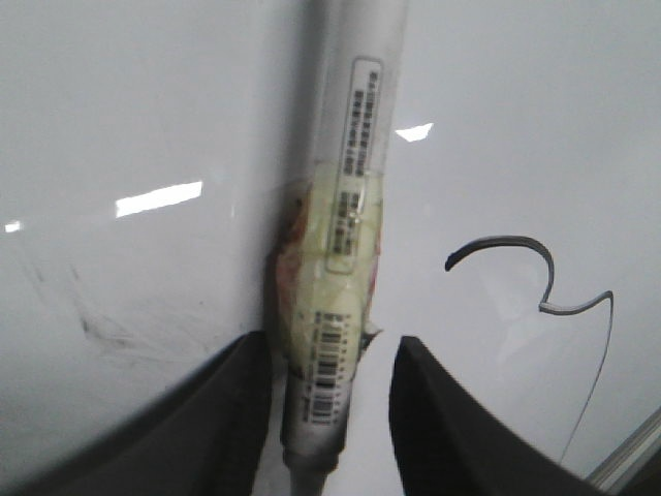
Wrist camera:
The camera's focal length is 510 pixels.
Which lies at the greater depth: pixel (571, 194) or the point at (352, 226)?
Pixel (571, 194)
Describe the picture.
A long, pale object with a row of dark marks runs down toward two dark gripper fingers, in front of a shiny whitish surface with a thin, curvy black line on the right.
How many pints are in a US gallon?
There are 8 pints in a US gallon.
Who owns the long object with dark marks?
Can't tell from the photo.
